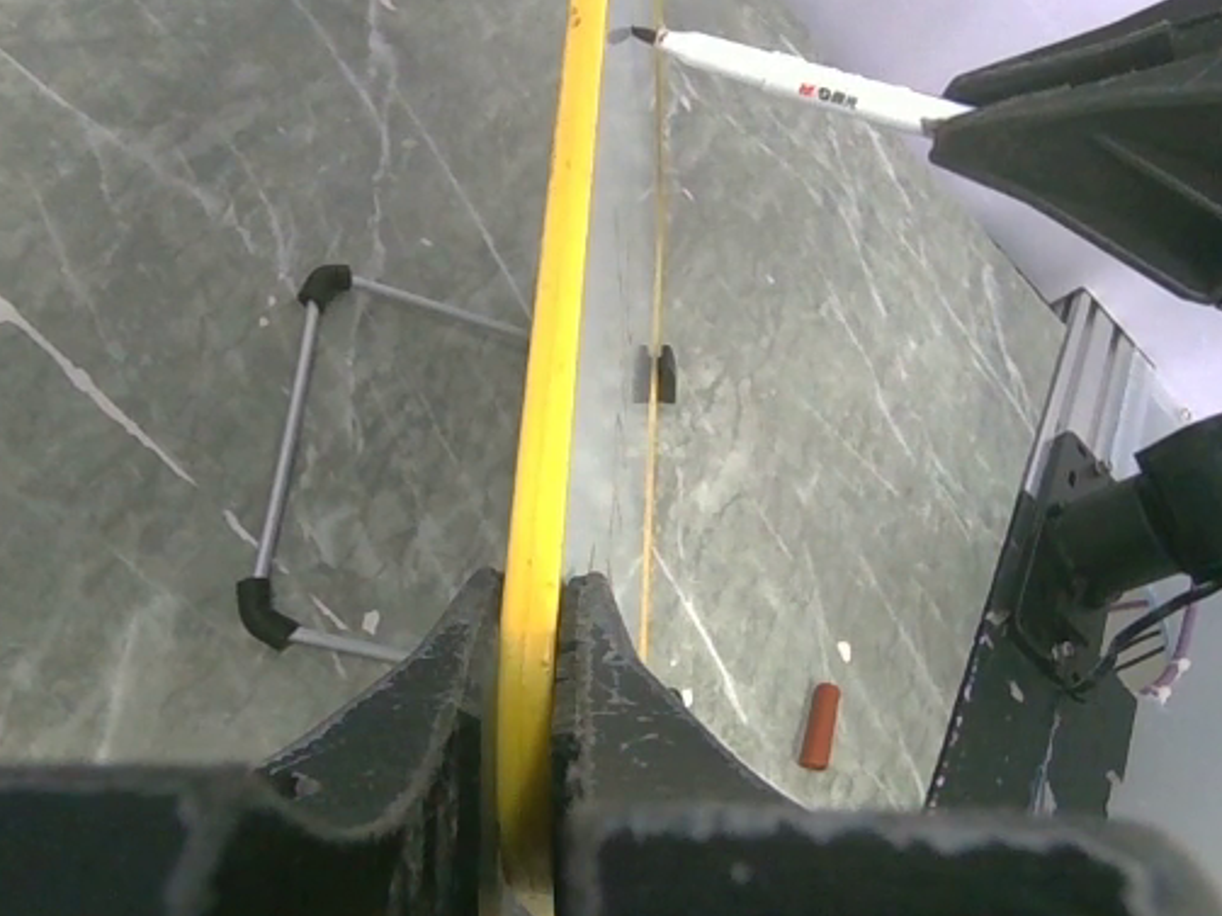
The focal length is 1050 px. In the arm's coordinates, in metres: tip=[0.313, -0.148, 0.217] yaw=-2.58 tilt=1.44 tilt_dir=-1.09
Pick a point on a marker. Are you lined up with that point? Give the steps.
Marker: pixel (781, 74)
Spot straight below the gripper: (167, 830)
Error right in the image ≈ 0.065 m
Error up in the image ≈ 0.155 m
Image right, in the arm's axes = (cos(yaw), sin(yaw)) = (cos(-2.58), sin(-2.58)) = (-0.846, -0.533)
Image up, in the arm's axes = (-sin(yaw), cos(yaw)) = (0.533, -0.846)
Move = error right × image right + error up × image up = 0.065 × (-0.846, -0.533) + 0.155 × (0.533, -0.846) = (0.028, -0.166) m
Target = tip + move = (0.313, -0.148) + (0.028, -0.166) = (0.341, -0.314) m
Length of the move = √(0.028² + (-0.166)²) = 0.168 m
Lined up (within 0.02 m)? 0.168 ≥ 0.02, so no
